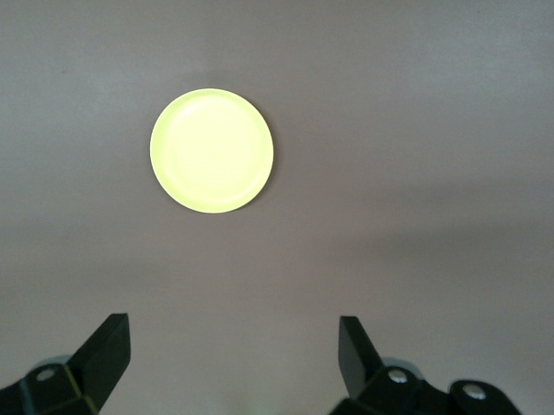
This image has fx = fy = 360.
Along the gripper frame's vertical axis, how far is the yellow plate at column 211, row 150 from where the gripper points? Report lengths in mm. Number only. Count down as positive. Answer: -84
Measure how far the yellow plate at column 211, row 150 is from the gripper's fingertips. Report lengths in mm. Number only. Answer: 408
